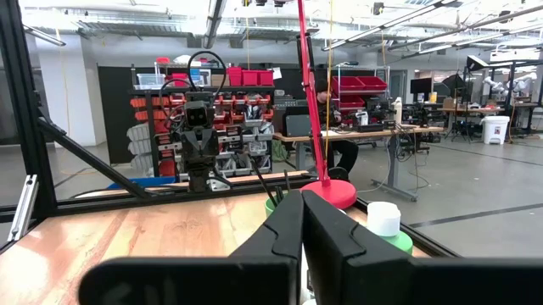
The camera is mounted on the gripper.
For alignment with the white cap at (383, 212), what lateral step should the arm take? Give it in mm. right: 83
I'd like the distance from the camera to the white cap at (383, 212). Give it in mm. Number only. 232
in gripper-cam coordinates, is the white cap at (383, 212) an up move or a down move? down
